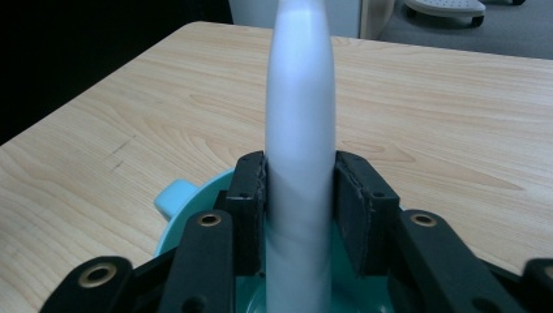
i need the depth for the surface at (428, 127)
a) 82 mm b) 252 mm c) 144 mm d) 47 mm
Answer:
b
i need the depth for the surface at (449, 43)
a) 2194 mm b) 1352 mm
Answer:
b
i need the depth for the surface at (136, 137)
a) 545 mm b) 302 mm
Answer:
b
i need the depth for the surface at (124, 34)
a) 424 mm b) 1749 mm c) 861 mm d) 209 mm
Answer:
c
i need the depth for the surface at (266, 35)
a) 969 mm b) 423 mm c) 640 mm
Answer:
b
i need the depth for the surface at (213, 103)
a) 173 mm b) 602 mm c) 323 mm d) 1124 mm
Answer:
c
